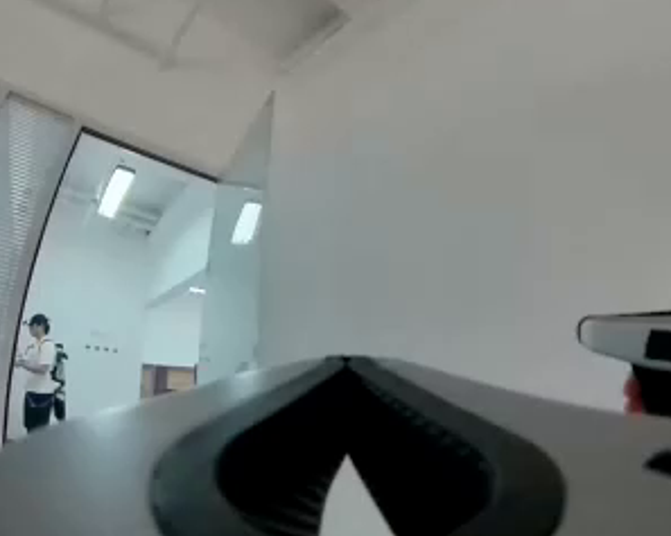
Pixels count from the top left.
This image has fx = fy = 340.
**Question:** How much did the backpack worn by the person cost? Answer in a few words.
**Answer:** Can't tell from the photo.

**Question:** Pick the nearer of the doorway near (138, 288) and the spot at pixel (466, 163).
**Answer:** The spot at pixel (466, 163)

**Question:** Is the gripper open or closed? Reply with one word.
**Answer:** Closed

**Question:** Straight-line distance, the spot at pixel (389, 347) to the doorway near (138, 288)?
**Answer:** 15.1 ft

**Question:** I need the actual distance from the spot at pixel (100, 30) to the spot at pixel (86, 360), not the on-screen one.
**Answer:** 13.5 ft

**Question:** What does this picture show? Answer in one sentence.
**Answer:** It shows a view over a dark gripper toward a plain pale wall, with a doorway on the left through which a person in a cap and a backpack is standing in a bright room.

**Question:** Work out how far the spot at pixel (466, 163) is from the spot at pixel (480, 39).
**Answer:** 2.2 ft

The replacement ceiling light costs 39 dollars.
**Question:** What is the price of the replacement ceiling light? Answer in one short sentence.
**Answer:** It costs 39 dollars.

